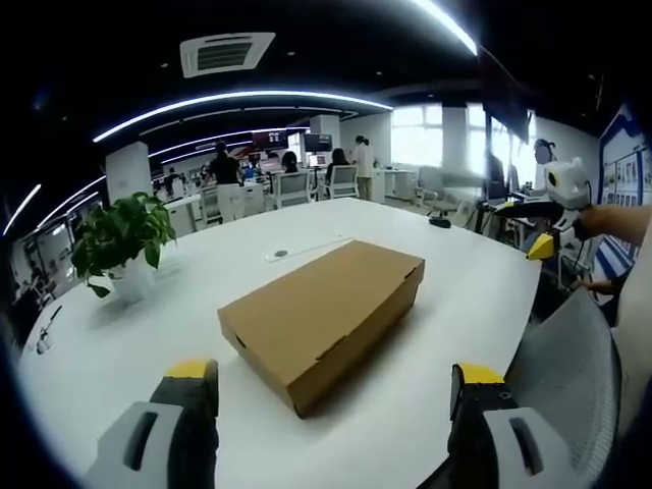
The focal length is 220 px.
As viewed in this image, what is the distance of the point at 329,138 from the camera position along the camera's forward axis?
3.357 meters

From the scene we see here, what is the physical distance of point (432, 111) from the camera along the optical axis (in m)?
3.466

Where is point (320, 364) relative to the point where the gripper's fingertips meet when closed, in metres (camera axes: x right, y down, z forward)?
(-0.012, 0.043, 0.066)

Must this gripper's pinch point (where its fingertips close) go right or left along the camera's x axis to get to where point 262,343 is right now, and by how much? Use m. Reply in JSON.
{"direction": "left", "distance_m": 0.074}

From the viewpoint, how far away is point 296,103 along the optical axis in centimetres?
403.9

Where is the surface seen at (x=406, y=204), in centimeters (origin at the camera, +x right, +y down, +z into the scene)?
(147.1, -128.3, 416.1)

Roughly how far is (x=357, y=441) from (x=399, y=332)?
0.629 feet

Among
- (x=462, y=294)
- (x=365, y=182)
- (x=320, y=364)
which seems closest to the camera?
(x=320, y=364)

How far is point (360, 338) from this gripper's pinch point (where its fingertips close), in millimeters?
126

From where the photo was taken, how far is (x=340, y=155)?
2.922m

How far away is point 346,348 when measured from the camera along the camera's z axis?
22.3cm

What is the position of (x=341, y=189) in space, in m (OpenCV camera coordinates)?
(0.085, -1.145, 3.093)

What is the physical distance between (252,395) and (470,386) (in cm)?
26.2

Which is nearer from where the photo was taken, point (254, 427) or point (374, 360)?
point (254, 427)

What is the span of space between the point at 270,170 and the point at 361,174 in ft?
4.853

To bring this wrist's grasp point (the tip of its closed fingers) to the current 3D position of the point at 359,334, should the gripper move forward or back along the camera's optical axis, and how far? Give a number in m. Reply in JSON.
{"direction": "forward", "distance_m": 0.110}

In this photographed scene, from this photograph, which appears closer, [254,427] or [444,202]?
[254,427]

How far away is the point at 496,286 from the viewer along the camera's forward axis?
0.414 meters

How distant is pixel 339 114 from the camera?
5.099 meters

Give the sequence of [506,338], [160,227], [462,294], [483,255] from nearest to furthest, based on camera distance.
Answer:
1. [506,338]
2. [462,294]
3. [160,227]
4. [483,255]

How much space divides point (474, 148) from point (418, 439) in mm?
4729

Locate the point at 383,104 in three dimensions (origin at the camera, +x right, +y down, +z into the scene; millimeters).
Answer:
(1127, -3844, 3949)

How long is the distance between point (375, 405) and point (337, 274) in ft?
0.634

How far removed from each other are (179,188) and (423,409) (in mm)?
5727

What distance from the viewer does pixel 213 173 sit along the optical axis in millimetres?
2226

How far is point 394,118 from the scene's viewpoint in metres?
4.243

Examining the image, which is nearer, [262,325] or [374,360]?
[262,325]
